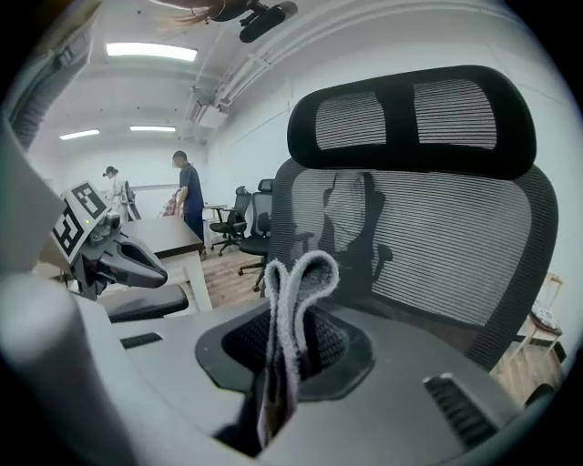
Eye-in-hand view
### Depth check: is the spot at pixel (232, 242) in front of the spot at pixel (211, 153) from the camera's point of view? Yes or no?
yes

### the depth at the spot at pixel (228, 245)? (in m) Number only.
2.31

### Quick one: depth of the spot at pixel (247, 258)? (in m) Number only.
2.04

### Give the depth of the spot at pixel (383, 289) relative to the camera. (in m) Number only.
0.15

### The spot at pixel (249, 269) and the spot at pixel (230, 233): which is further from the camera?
spot at pixel (230, 233)

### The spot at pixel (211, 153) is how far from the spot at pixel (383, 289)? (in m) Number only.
5.39

